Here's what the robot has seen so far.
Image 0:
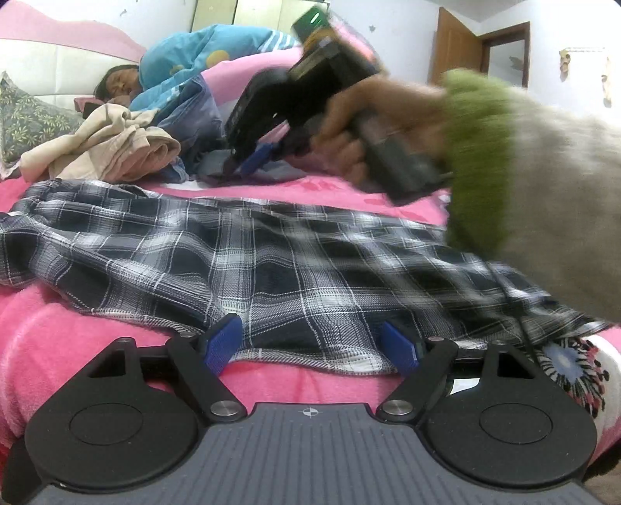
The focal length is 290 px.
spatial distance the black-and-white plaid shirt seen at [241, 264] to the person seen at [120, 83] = 42.9 in
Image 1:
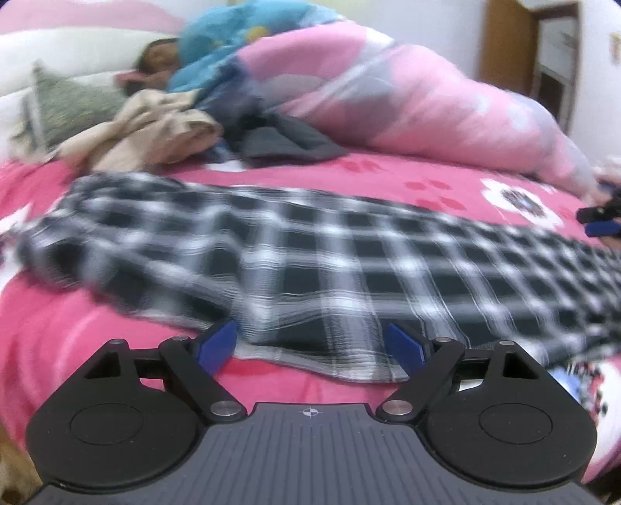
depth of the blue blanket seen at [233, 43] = 21.8 in
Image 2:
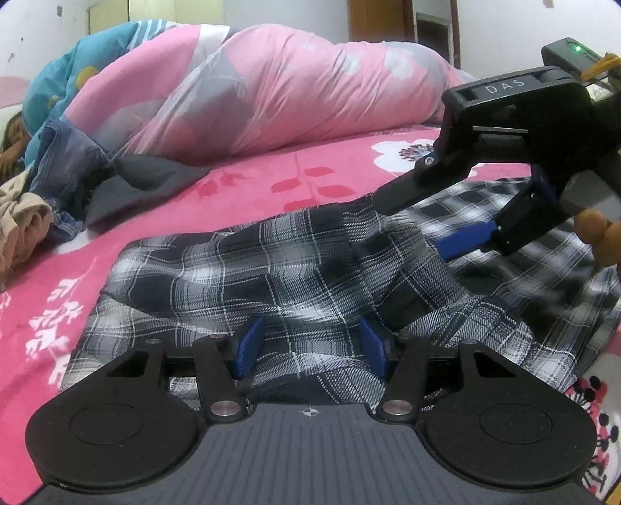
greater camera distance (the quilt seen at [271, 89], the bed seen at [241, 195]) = the quilt
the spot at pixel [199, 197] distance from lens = 15.7 in
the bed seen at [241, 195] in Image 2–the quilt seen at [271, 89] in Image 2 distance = 9.8 in
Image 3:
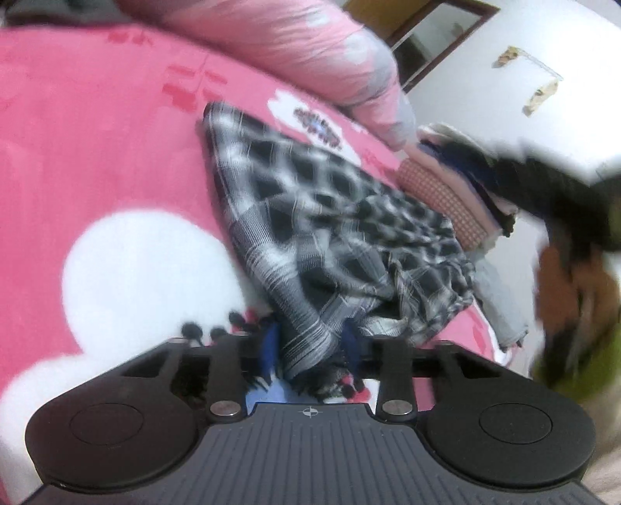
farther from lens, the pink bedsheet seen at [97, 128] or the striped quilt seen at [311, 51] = the striped quilt
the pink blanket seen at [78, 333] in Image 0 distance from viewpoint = 3.9 in
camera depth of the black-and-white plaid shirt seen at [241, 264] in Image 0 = 7.6 in
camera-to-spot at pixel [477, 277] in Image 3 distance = 21.4 in
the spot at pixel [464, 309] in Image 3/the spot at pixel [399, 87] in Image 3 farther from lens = the spot at pixel [399, 87] in Image 3
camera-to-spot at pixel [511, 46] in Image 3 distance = 49.4 in
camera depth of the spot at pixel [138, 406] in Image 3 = 2.2 in
